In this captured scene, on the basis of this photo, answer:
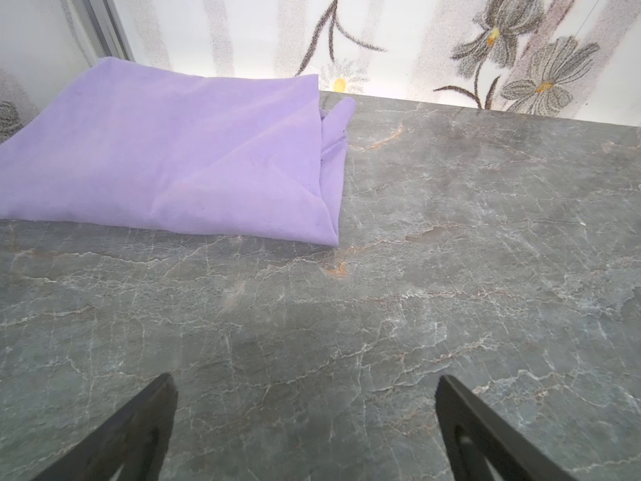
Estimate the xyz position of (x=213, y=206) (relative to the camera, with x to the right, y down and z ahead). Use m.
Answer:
(-0.082, -0.024, 0.200)

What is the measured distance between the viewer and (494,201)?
269 millimetres

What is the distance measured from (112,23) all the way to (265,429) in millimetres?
447

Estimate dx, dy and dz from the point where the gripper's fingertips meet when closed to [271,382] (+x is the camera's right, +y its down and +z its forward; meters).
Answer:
(-0.022, 0.027, 0.058)

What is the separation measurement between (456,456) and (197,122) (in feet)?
0.975

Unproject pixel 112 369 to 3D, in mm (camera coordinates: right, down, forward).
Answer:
(-120, 69, 147)

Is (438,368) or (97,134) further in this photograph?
(97,134)

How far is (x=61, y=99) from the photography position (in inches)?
9.68

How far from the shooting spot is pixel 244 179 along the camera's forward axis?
0.218 m

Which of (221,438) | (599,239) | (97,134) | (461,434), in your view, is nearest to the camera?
(461,434)

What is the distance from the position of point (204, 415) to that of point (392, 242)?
17.0 cm

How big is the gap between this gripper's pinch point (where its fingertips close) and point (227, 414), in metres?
0.075

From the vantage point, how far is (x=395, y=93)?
16.20 inches

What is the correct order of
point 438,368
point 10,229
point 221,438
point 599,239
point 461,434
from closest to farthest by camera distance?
point 461,434, point 221,438, point 438,368, point 10,229, point 599,239

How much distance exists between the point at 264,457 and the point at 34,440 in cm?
11.5

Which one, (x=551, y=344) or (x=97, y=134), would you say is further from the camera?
(x=97, y=134)

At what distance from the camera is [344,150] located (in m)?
0.277

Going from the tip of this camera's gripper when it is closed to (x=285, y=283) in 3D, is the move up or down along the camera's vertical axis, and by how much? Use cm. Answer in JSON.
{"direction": "up", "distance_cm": 2.1}

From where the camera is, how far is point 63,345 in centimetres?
15.0

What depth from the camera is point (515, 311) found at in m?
0.200

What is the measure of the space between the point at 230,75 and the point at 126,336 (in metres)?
0.375

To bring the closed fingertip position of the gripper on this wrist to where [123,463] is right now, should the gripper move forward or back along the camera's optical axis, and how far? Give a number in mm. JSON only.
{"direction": "back", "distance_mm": 21}

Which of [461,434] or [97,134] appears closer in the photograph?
[461,434]

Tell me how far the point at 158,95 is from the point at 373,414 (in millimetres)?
344

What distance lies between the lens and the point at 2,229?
0.619 ft

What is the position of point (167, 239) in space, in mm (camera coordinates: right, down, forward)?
(-119, -1, 199)

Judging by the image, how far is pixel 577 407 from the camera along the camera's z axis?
0.167 metres
